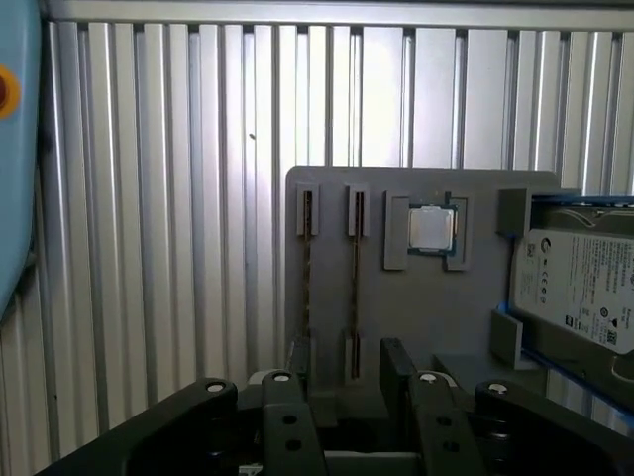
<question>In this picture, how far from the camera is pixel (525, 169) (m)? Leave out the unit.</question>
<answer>0.300</answer>
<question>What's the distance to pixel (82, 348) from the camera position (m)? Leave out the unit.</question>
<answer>0.307</answer>
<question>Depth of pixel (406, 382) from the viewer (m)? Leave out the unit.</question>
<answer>0.118</answer>
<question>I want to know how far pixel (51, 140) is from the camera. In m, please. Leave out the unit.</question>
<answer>0.290</answer>
